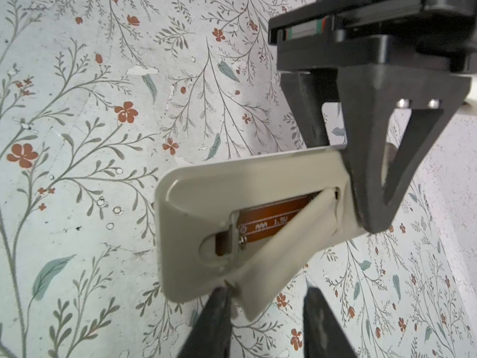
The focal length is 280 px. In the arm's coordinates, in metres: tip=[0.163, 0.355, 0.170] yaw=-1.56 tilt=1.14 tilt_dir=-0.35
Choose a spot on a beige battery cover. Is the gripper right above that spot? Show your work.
Beige battery cover: pixel (286, 246)
Where the gripper would land: (238, 306)
Gap right in the picture ≈ 0.015 m
Gap up in the picture ≈ 0.020 m
Picture right, in the arm's axes = (cos(yaw), sin(yaw)) = (cos(-1.56), sin(-1.56)) = (0.011, -1.000)
Picture up, in the arm's axes = (-sin(yaw), cos(yaw)) = (1.000, 0.011)
Move = gap right * picture right + gap up * picture up = 0.015 * (0.011, -1.000) + 0.020 * (1.000, 0.011) = (0.020, -0.015) m
Target = tip + move = (0.163, 0.355) + (0.020, -0.015) = (0.183, 0.340) m
Length of the move = sqrt(0.020^2 + (-0.015)^2) = 0.025 m
Lined up (within 0.02 m)? 0.025 >= 0.02, so no
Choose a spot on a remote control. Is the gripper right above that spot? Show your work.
Remote control: pixel (199, 203)
Where the gripper would land: (238, 306)
Gap right in the picture ≈ -0.026 m
Gap up in the picture ≈ 0.028 m
Picture right, in the arm's axes = (cos(yaw), sin(yaw)) = (cos(-1.56), sin(-1.56)) = (0.011, -1.000)
Picture up, in the arm's axes = (-sin(yaw), cos(yaw)) = (1.000, 0.011)
Move = gap right * picture right + gap up * picture up = -0.026 * (0.011, -1.000) + 0.028 * (1.000, 0.011) = (0.028, 0.026) m
Target = tip + move = (0.163, 0.355) + (0.028, 0.026) = (0.191, 0.381) m
Length of the move = sqrt(0.028^2 + 0.026^2) = 0.038 m
Lined up (within 0.02 m)? 0.038 >= 0.02, so no
